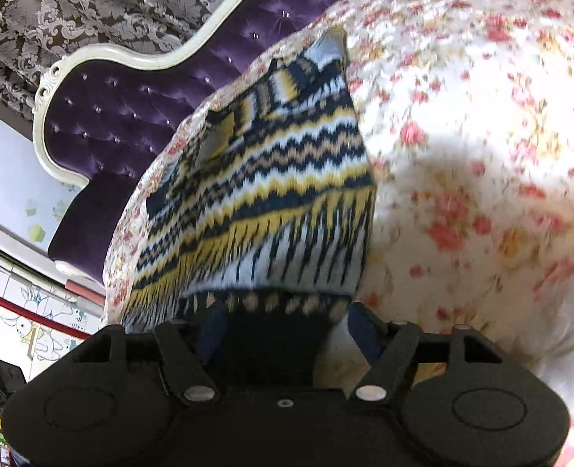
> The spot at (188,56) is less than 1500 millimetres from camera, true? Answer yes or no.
yes
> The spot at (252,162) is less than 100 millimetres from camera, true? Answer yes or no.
no
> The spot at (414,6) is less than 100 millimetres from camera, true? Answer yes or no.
no
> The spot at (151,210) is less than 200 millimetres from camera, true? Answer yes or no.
no
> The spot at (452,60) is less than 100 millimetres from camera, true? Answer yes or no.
no
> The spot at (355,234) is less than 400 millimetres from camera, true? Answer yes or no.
yes
